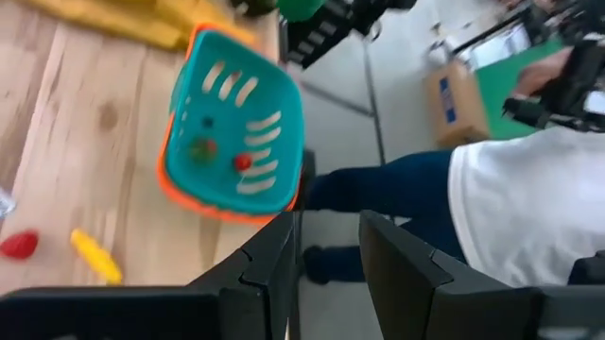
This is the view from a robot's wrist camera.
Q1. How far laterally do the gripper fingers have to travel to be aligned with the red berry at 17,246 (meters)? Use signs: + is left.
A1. 0.262

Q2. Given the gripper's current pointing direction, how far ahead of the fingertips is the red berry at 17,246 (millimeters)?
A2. 130

